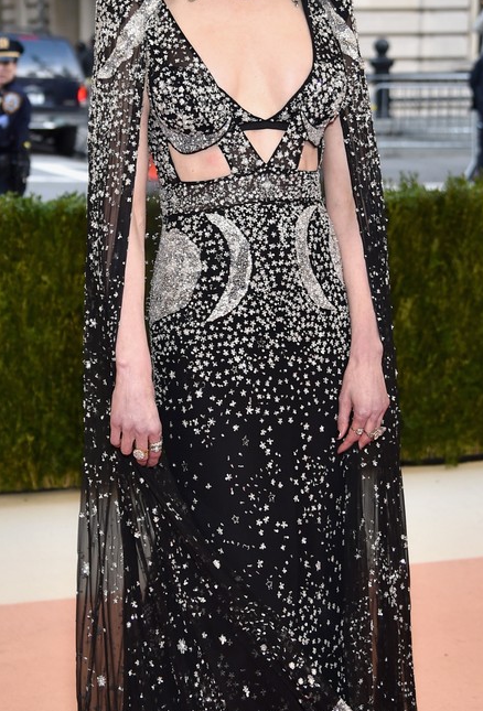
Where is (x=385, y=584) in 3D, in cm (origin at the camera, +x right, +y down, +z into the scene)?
(33, 53, 360)

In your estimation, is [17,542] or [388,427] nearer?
[388,427]

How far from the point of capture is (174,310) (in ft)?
11.0

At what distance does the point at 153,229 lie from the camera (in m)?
5.63

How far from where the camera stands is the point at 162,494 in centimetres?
335

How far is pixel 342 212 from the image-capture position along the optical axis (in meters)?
3.56

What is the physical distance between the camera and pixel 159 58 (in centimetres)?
333

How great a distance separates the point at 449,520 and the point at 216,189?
4.00 m

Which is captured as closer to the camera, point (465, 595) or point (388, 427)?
point (388, 427)

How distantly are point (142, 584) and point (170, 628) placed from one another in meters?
0.11

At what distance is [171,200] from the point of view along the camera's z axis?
3.41 metres

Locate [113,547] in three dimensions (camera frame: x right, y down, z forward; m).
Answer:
(-0.28, 0.42, 3.37)

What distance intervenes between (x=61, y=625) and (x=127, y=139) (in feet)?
9.32

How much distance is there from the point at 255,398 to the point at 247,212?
40 cm

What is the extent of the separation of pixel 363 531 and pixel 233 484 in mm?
381

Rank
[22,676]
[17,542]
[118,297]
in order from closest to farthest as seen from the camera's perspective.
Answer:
[118,297], [22,676], [17,542]

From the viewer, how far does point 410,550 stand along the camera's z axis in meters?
6.71

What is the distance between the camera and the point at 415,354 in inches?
308

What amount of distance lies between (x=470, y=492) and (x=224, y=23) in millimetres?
4547

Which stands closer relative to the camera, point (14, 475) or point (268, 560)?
point (268, 560)

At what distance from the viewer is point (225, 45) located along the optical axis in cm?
334

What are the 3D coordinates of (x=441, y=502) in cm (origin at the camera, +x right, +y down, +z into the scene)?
(94, 69, 736)

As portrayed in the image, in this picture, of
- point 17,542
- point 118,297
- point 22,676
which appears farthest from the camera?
point 17,542
